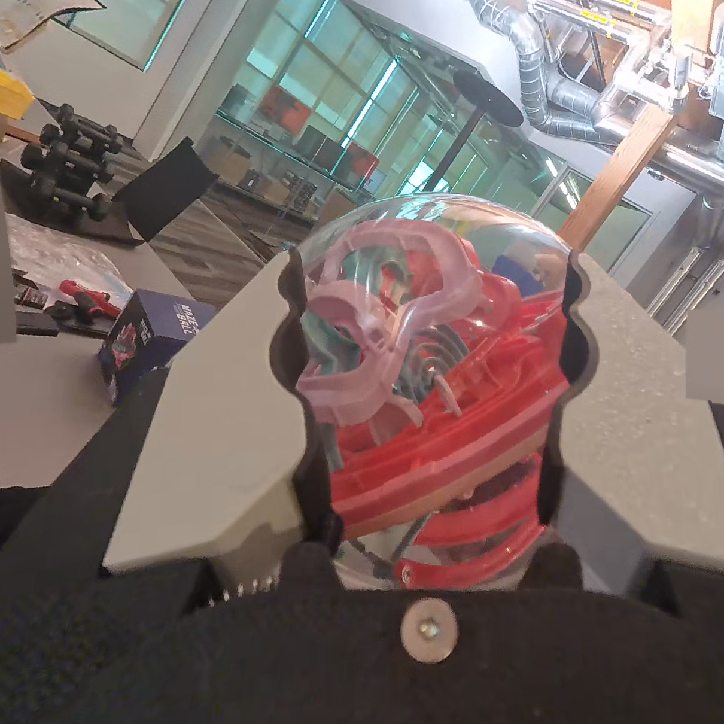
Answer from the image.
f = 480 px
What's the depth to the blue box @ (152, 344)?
94.3 centimetres
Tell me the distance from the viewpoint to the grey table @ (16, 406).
87.6 centimetres
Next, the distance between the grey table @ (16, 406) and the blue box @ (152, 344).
20.7 centimetres
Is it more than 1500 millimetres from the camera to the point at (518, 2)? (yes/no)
yes
